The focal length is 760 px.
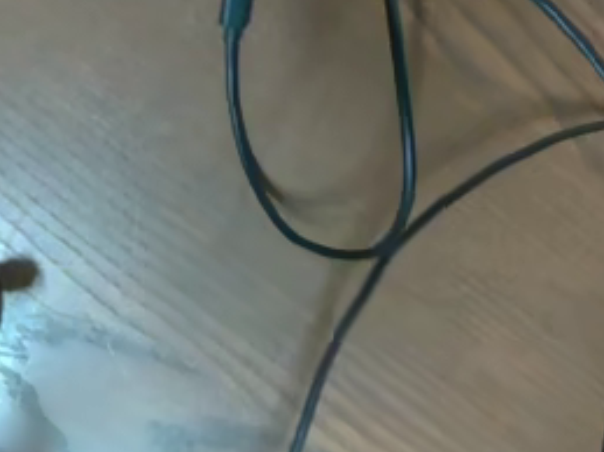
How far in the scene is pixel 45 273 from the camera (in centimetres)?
33.4

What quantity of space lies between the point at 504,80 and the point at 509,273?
0.09 meters

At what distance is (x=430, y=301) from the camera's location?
364mm

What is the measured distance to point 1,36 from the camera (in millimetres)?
317

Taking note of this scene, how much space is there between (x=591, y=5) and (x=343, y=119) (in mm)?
133

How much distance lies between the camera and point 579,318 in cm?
37.7

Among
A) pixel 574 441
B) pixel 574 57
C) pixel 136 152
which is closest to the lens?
pixel 136 152

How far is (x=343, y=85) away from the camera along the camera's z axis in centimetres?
34.2

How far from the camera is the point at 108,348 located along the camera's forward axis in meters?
0.34

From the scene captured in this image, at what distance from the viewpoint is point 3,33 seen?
317 millimetres

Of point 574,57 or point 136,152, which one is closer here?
point 136,152

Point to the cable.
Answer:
[502, 161]

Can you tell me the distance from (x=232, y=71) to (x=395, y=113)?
0.08 m

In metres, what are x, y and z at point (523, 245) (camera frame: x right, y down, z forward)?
(0.107, 0.009, 0.367)

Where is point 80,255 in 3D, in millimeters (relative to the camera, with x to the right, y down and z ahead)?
(-98, 12, 336)

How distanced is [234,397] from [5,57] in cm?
18.2

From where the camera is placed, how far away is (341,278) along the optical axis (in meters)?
0.35

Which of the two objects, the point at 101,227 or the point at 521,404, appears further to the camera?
the point at 521,404
